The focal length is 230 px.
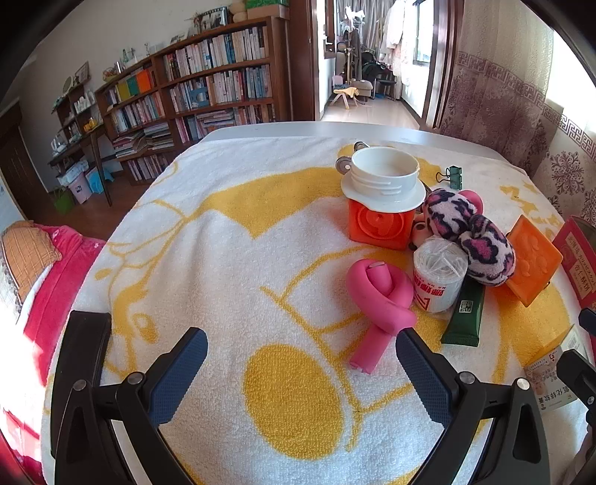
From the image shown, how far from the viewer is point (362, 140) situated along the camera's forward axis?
35.9 centimetres

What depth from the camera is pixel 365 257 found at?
184 millimetres

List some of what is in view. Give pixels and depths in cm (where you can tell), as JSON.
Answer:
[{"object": "white lid", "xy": [383, 175]}, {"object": "knotted pink foam tube", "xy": [379, 298], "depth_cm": 12.9}, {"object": "bookshelf", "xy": [205, 86], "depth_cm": 100.2}, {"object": "red-orange cube", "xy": [376, 227], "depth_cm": 17.7}, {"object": "thread spool", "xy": [440, 278]}, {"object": "green tube", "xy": [465, 313], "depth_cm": 12.6}]

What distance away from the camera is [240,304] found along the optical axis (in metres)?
0.161

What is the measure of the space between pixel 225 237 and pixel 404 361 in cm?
17.9

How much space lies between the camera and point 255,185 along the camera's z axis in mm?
263

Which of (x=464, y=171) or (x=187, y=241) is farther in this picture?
(x=464, y=171)

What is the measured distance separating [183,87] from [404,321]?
1.665 metres

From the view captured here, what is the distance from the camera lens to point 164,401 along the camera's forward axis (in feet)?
0.197

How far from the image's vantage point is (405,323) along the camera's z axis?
121 millimetres

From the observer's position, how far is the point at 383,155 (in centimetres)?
15.6

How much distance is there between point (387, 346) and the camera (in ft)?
0.413

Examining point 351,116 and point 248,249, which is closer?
point 248,249

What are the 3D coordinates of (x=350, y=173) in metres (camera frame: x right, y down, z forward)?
(0.038, -0.069, 0.166)

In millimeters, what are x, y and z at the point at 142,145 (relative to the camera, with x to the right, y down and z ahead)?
(-1283, -946, 1340)

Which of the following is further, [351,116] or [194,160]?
[351,116]

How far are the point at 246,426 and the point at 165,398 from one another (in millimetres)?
65

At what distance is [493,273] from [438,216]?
0.056 meters
